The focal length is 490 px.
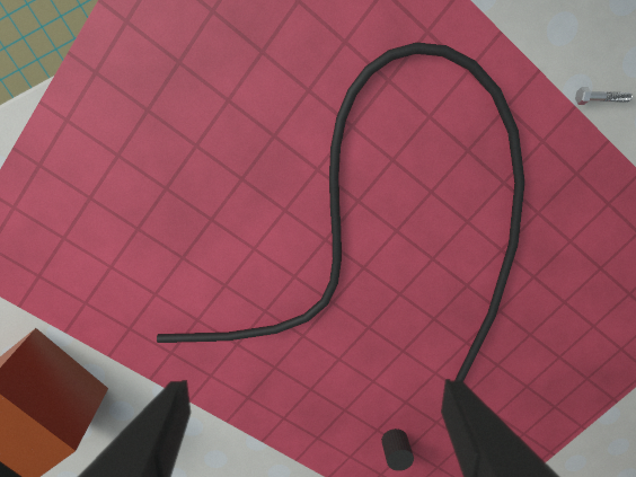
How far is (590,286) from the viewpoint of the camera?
36.5cm

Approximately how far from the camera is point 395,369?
1.248ft

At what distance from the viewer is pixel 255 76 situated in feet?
0.975

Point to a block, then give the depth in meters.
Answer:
(31, 406), 0.305 meters

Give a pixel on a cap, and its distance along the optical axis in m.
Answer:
[397, 450], 0.380 m

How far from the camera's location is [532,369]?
0.389 m

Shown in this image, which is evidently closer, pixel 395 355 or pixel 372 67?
pixel 372 67

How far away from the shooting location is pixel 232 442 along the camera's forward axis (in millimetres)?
397

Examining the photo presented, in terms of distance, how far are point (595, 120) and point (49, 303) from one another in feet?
1.279

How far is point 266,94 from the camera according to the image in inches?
11.86

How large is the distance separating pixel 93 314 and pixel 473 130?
0.289 m

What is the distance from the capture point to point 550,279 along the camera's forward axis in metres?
0.360

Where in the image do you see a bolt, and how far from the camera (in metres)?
[600, 96], 0.308 metres

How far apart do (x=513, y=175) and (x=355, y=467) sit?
0.271m

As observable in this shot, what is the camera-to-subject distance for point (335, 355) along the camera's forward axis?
37.2 centimetres

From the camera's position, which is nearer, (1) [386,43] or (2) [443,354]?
(1) [386,43]

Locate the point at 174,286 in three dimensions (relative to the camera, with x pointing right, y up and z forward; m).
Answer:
(-0.101, -0.034, 0.344)

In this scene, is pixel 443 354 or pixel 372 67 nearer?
pixel 372 67

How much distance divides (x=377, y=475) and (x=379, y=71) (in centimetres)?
32.9

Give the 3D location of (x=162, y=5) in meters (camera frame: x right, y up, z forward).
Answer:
(-0.088, 0.132, 0.281)
